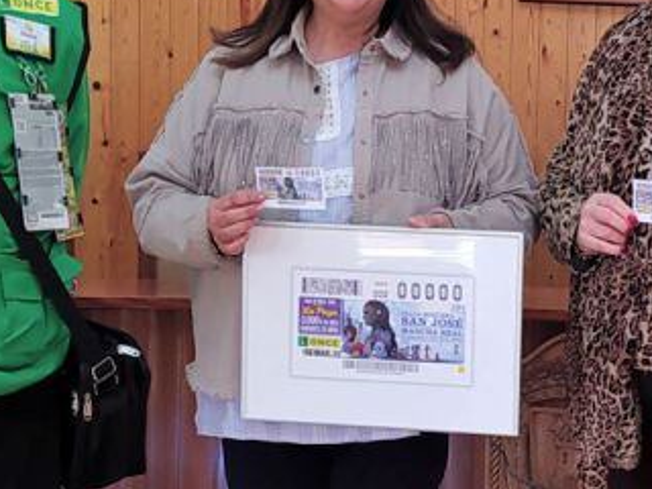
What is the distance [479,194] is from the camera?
83.6 inches

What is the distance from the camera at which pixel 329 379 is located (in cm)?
202

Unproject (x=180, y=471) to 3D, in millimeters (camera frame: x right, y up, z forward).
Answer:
(-344, -548, 3636)

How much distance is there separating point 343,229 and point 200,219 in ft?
0.65

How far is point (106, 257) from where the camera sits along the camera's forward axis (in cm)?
472

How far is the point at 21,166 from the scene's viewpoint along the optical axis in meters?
2.10

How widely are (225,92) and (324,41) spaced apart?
6.3 inches

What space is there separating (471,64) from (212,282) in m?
0.49

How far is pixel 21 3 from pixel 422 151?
61cm

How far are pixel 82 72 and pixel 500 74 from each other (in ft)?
7.85

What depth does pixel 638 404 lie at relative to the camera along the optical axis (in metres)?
1.88

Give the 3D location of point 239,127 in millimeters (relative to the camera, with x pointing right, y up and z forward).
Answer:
(-119, 166, 2108)

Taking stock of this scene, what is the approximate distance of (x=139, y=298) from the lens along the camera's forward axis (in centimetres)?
356

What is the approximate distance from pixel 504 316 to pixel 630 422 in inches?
8.7

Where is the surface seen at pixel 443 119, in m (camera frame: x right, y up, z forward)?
(0.17, 0.18, 2.07)

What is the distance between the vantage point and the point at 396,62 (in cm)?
209

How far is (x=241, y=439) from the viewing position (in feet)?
6.95

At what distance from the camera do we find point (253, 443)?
211 centimetres
